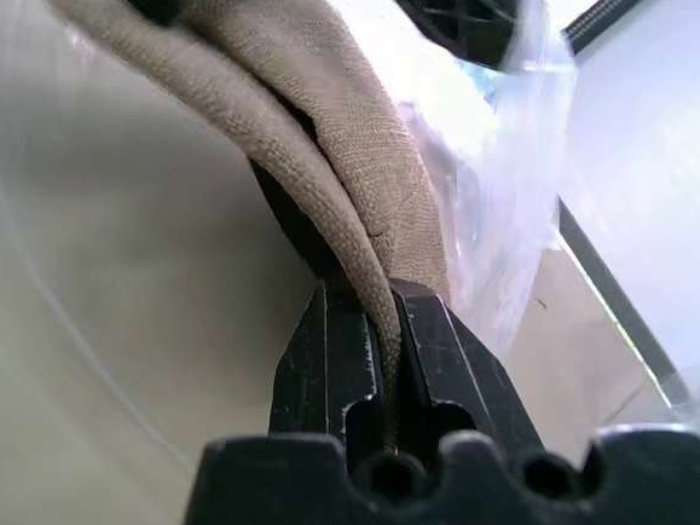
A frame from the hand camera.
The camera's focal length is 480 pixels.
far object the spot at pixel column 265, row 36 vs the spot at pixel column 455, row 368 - The spot at pixel column 265, row 36.
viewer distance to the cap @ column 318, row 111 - 96 mm.
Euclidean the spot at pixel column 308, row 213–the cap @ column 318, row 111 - 25 mm.
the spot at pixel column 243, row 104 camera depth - 83 mm.
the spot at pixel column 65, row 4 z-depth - 80 mm.
